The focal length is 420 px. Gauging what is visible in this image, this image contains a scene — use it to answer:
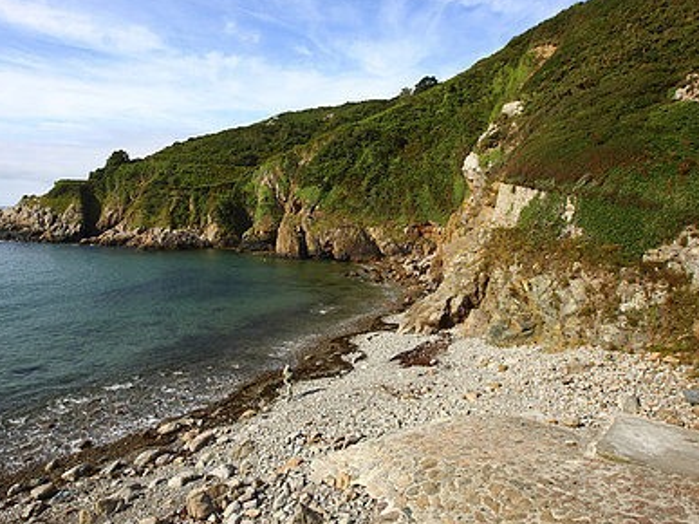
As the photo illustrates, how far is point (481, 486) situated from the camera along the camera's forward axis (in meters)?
11.2

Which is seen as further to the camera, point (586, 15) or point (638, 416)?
point (586, 15)

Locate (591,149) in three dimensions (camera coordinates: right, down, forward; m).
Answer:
(15.61, -7.65, 30.21)

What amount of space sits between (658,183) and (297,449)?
23.4 metres

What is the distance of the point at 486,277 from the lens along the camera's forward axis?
1197 inches

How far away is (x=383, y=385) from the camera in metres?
21.7

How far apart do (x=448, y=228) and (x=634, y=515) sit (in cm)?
4251

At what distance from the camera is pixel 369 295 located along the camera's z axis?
46.0 metres

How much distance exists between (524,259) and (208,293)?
31.1 meters

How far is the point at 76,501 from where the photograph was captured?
1333 centimetres

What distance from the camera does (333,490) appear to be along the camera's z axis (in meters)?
12.2

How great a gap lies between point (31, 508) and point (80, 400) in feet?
27.8

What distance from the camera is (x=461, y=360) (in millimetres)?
24627

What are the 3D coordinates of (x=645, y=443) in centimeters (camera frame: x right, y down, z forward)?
(779, 480, 1326)

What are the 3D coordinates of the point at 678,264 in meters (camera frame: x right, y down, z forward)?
(14.73, -0.05, 21.99)

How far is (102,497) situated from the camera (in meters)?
13.4

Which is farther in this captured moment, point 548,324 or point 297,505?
point 548,324

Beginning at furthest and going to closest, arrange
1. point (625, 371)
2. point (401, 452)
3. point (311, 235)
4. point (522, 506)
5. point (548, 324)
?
point (311, 235)
point (548, 324)
point (625, 371)
point (401, 452)
point (522, 506)

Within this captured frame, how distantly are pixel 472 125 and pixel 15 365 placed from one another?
2797 inches

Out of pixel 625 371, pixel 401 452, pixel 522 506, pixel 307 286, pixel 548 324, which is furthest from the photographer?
pixel 307 286

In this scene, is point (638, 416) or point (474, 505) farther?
point (638, 416)

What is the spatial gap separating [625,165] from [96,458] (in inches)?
1238

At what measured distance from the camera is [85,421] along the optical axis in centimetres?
1856
